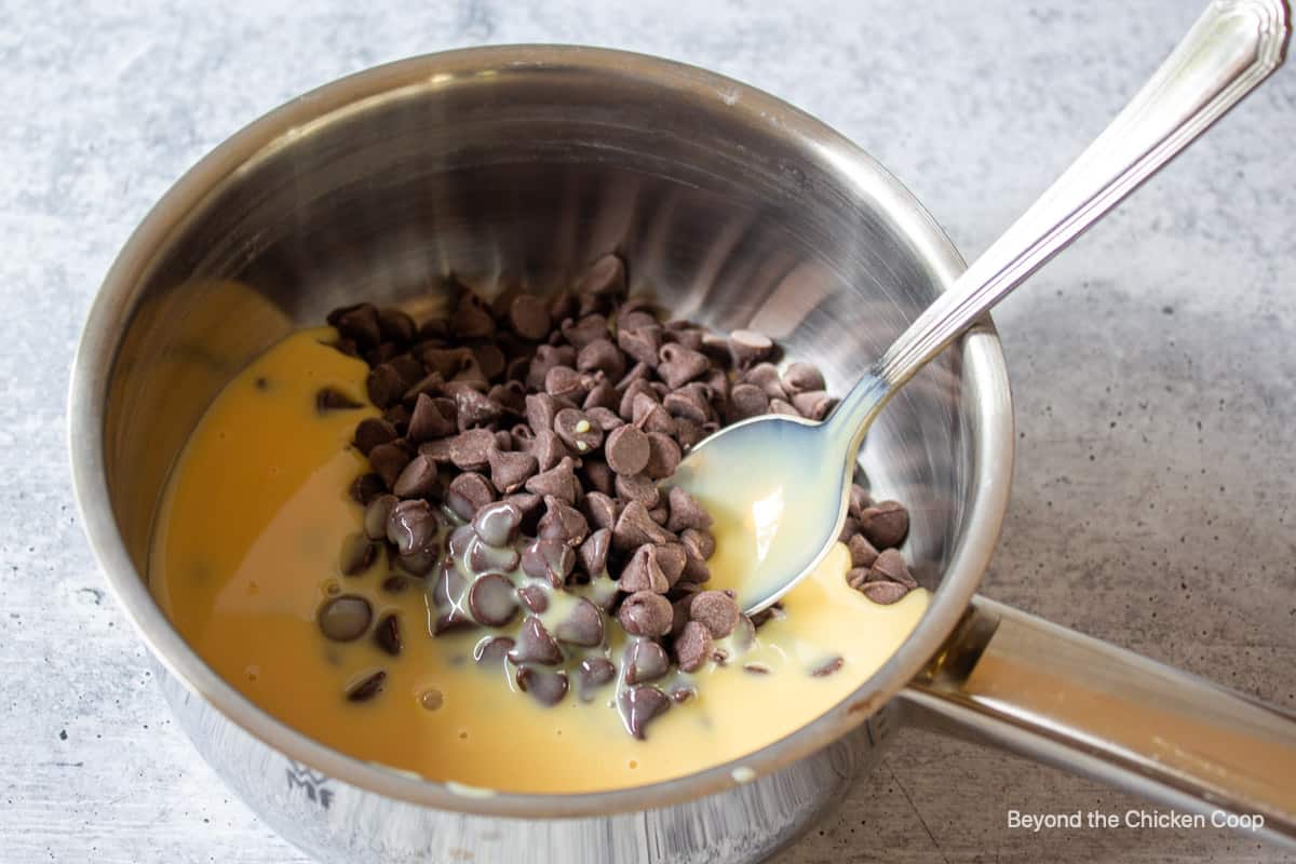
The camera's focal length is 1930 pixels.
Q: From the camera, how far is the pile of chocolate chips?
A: 15 in.
